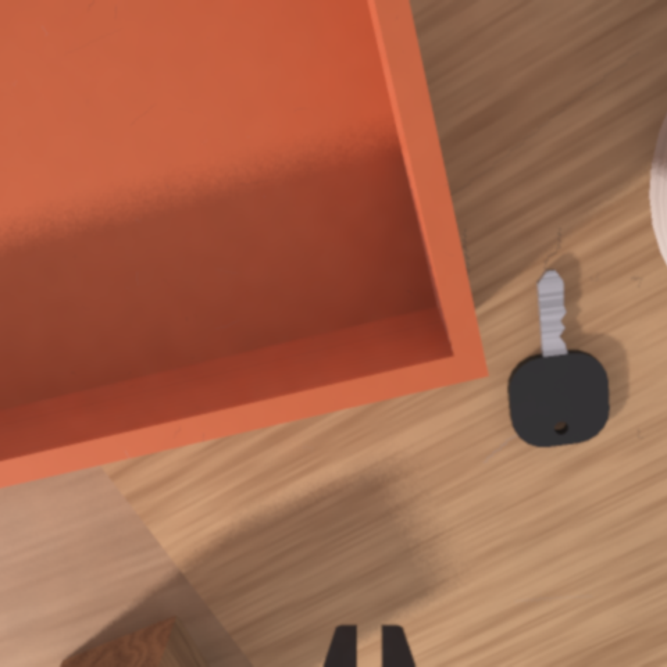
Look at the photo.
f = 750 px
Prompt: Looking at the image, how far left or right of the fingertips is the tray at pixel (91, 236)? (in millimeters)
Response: About 72mm to the left, I think.

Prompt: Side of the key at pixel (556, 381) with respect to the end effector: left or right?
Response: That's right.

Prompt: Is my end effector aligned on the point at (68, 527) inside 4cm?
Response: no

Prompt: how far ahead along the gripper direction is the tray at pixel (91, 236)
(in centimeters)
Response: Something like 8.0cm.

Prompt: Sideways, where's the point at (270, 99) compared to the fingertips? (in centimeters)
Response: It's 2.4cm to the left.

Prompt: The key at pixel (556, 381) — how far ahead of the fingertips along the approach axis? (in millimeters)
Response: 79mm forward.

